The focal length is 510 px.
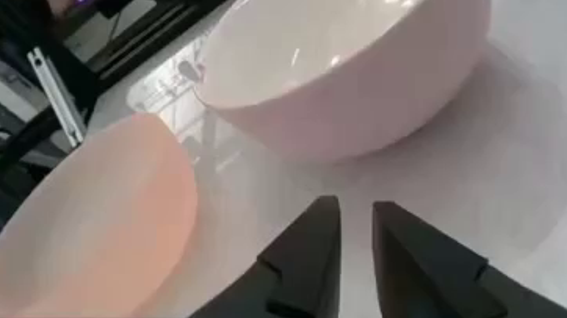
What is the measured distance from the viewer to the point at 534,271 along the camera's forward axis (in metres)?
0.195

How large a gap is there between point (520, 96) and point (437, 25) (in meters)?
0.085

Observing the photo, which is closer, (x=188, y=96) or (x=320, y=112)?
(x=320, y=112)

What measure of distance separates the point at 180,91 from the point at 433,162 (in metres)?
0.359

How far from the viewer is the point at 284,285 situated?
6.8 centimetres

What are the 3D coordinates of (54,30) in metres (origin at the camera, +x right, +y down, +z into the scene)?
(-0.333, -0.187, 0.742)

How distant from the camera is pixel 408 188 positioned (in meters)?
0.267

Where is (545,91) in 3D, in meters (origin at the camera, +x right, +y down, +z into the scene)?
(0.135, -0.035, 0.252)

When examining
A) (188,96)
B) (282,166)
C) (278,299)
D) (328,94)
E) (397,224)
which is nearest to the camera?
(278,299)

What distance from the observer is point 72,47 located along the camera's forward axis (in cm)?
78.3

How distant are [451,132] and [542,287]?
0.105 m

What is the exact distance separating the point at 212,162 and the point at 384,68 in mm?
233

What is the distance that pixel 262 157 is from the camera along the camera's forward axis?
1.230ft

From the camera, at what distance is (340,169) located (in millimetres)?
309

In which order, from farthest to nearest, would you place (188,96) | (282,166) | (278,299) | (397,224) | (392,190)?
(188,96)
(282,166)
(392,190)
(397,224)
(278,299)

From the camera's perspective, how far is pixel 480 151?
25.3 centimetres

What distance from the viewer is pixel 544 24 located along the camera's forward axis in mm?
288

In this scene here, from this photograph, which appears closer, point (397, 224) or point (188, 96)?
point (397, 224)

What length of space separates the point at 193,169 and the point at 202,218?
0.070 metres

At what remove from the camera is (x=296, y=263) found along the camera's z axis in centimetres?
7.5

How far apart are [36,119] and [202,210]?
0.413m

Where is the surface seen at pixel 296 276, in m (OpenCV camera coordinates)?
(0.002, 0.016, 0.071)

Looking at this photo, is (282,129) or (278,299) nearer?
(278,299)
